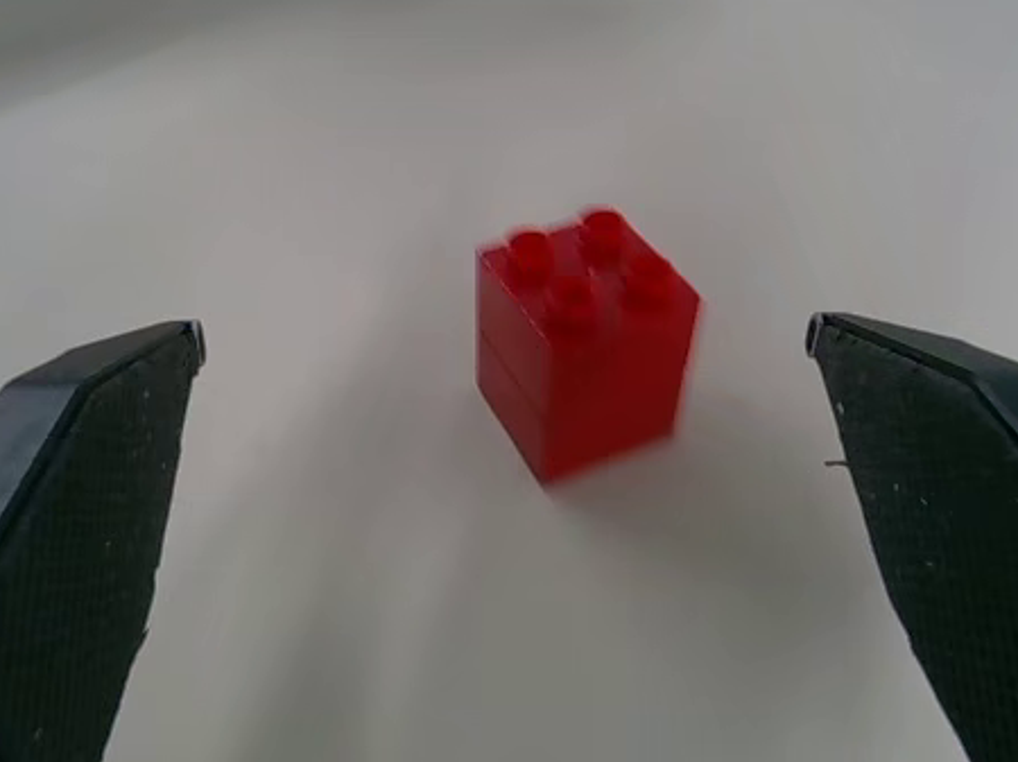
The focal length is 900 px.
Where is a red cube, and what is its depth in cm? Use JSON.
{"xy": [584, 315], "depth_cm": 15.3}
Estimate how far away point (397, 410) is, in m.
0.19
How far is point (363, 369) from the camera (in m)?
0.20
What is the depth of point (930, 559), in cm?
7.7
